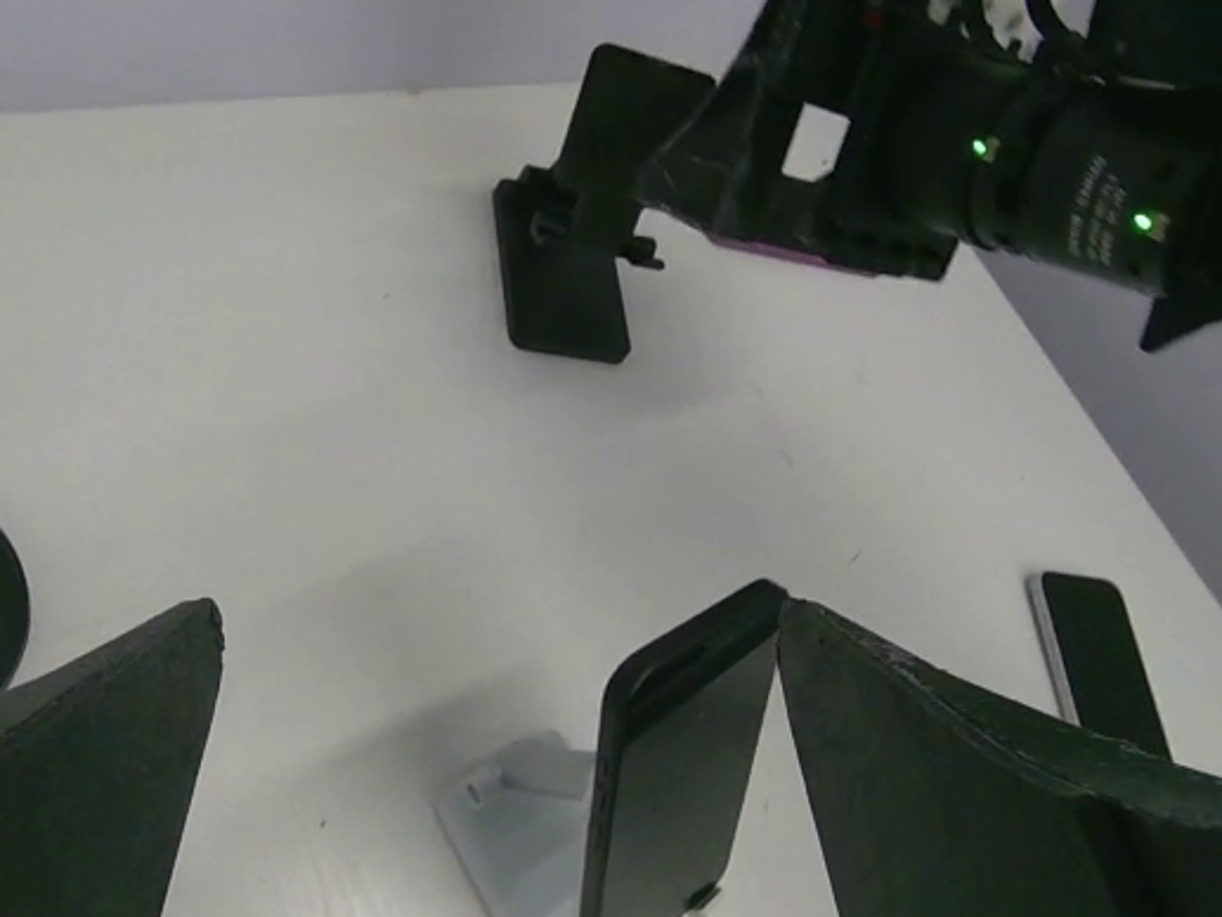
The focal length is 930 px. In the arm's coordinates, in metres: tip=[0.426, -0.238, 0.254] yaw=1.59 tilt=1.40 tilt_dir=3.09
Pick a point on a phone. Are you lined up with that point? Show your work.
Phone: pixel (674, 797)
Where the gripper would land if lowered vertically: (265, 847)
Gap right in the picture ≈ 0.106 m
Gap up in the picture ≈ 0.004 m
Picture right, in the arm's axes = (cos(yaw), sin(yaw)) = (cos(1.59), sin(1.59)) = (-0.019, 1.000)
Picture up, in the arm's axes = (-sin(yaw), cos(yaw)) = (-1.000, -0.019)
Move = gap right × picture right + gap up × picture up = 0.106 × (-0.019, 1.000) + 0.004 × (-1.000, -0.019) = (-0.006, 0.106) m
New position = tip + move = (0.426, -0.238) + (-0.006, 0.106) = (0.420, -0.132) m
Distance to move = √((-0.006)² + 0.106²) = 0.106 m
Lined up (within 0.02 m)? 0.106 ≥ 0.02, so no
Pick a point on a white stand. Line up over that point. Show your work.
White stand: pixel (504, 842)
Where the gripper would land if lowered vertically: (265, 847)
Gap right in the picture ≈ 0.094 m
Gap up in the picture ≈ 0.007 m
Picture right, in the arm's axes = (cos(yaw), sin(yaw)) = (cos(1.59), sin(1.59)) = (-0.019, 1.000)
Picture up, in the arm's axes = (-sin(yaw), cos(yaw)) = (-1.000, -0.019)
Move = gap right × picture right + gap up × picture up = 0.094 × (-0.019, 1.000) + 0.007 × (-1.000, -0.019) = (-0.009, 0.094) m
New position = tip + move = (0.426, -0.238) + (-0.009, 0.094) = (0.417, -0.144) m
Distance to move = √((-0.009)² + 0.094²) = 0.094 m
Already lined up (within 0.02 m)? 0.094 ≥ 0.02, so no
